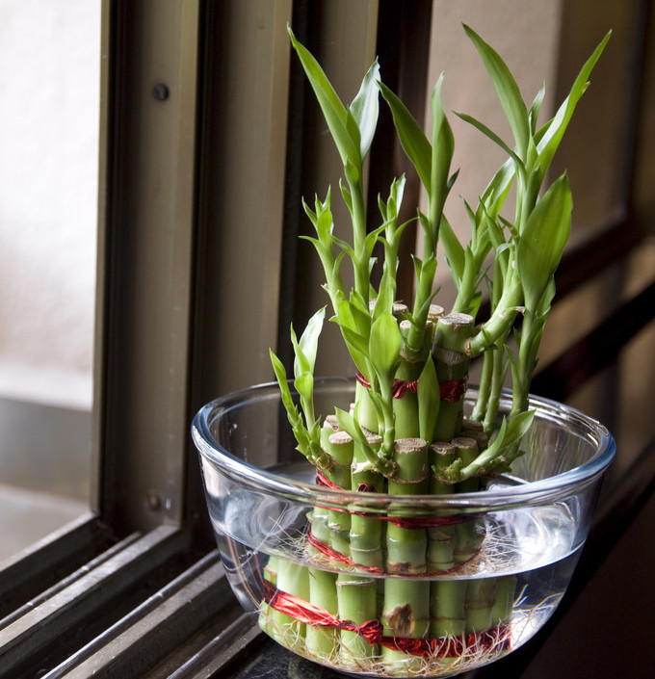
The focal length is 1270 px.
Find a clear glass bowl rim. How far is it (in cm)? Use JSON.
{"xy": [413, 502], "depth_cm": 56.1}
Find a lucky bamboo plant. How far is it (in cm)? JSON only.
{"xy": [420, 368], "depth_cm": 58.9}
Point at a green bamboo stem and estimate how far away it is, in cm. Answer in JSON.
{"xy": [406, 558], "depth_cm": 58.2}
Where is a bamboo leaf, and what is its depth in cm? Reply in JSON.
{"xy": [567, 110], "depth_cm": 56.4}
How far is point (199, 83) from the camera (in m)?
0.79
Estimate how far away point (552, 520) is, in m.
0.60
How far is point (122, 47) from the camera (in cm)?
79.4
